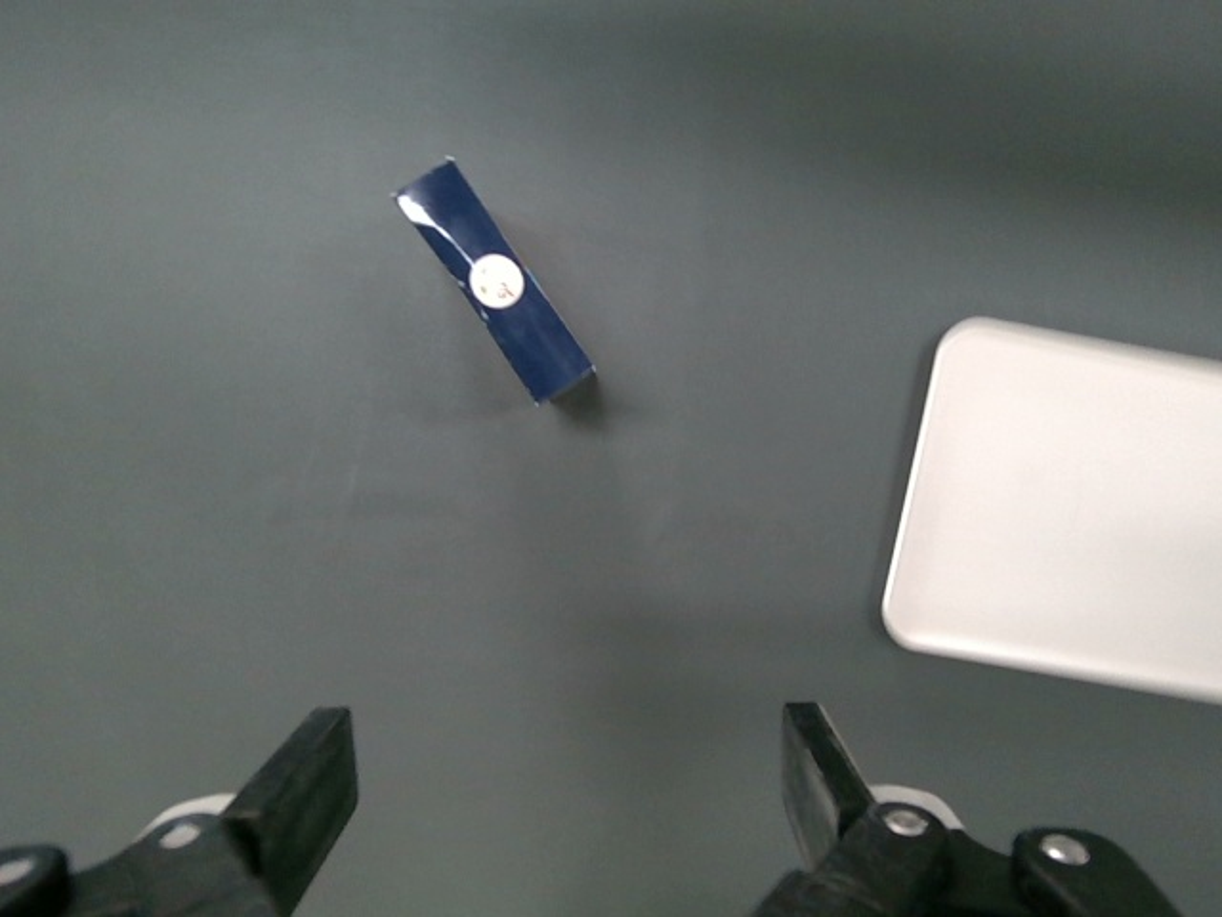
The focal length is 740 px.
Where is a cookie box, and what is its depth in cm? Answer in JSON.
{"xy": [495, 281], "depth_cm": 45.6}
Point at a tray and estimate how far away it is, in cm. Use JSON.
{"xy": [1068, 507], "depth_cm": 60.6}
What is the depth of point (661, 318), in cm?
58.3
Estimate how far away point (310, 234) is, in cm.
56.7
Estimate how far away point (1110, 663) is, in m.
0.619
